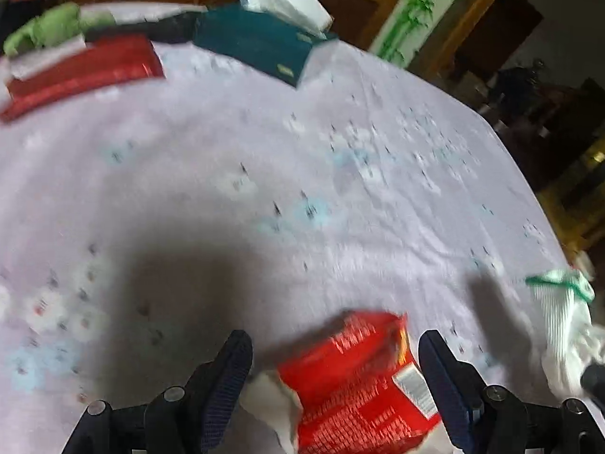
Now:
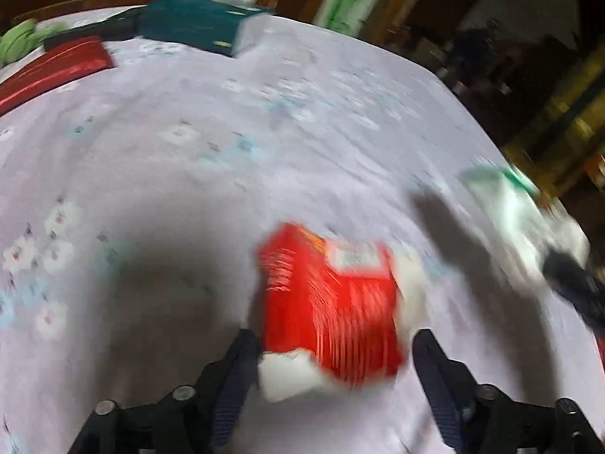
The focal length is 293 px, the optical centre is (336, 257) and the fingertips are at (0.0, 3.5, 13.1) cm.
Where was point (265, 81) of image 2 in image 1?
[331, 124]
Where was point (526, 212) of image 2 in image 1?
[581, 325]
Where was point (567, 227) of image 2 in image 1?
out of view
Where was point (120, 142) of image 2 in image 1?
[168, 185]
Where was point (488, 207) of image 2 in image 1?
[546, 313]
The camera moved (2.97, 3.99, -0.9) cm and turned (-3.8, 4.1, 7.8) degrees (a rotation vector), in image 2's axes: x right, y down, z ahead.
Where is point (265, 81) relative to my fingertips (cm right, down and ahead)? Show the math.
Match in image 1: (331, 124)
Lens distortion: too large to triangulate
Depth by eye ≈ 24.7 cm
Right of the camera ≈ -7.0 cm
Down from the camera ≈ -17.6 cm
From the fingertips = (right, down, depth) - fingertips = (-7.0, -17.6, 24.7) - (0.0, 3.5, 13.1) = (-7.0, -21.1, 11.6) cm
Is that point where the fingertips would close? no
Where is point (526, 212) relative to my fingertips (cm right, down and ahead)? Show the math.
Match in image 1: (581, 325)
Lens distortion: too large to triangulate
Depth by eye ≈ 15.7 cm
Right of the camera ≈ 12.2 cm
Down from the camera ≈ -2.9 cm
From the fingertips = (right, down, depth) - fingertips = (12.2, -2.9, 15.7) - (0.0, 3.5, 13.1) = (12.2, -6.4, 2.6) cm
Is that point where the fingertips would close? no
